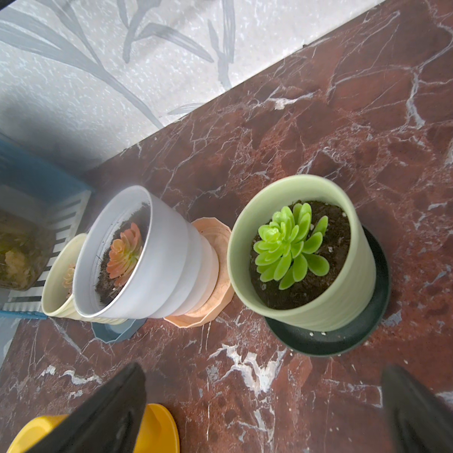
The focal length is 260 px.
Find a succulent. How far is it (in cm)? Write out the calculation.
Location: (286, 249)
Edge pixels: (289, 208), (292, 284)
Span in pixels = √((292 - 289)² + (284 - 208)²) = 76 px
Real span ≈ 5.4 cm
Distance = focal length × real span / span in pixels = 260 × 5.4 / 76 = 18.5 cm
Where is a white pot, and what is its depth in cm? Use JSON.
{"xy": [170, 284], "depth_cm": 24.9}
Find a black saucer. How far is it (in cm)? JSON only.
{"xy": [309, 342], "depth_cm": 23.7}
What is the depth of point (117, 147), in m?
0.681
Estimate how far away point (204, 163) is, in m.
0.445
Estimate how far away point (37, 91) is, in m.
0.554
